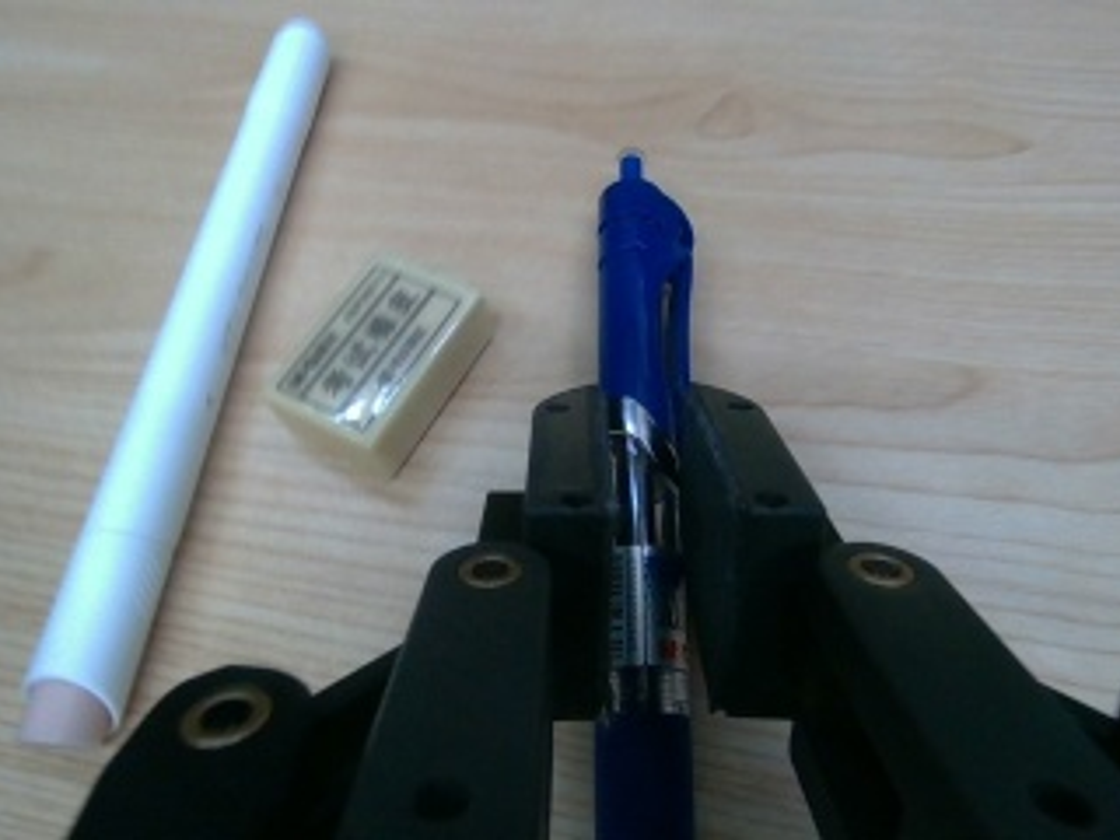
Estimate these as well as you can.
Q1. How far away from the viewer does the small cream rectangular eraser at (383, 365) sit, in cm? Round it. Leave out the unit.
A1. 12

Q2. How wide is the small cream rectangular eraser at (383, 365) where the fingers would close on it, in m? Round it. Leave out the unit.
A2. 0.02

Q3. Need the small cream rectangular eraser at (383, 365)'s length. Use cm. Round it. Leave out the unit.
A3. 3

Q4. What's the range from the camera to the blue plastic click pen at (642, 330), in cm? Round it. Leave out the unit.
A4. 11

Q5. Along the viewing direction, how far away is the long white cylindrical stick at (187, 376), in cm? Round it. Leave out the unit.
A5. 12

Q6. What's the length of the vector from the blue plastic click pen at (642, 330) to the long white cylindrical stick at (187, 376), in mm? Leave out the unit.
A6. 74

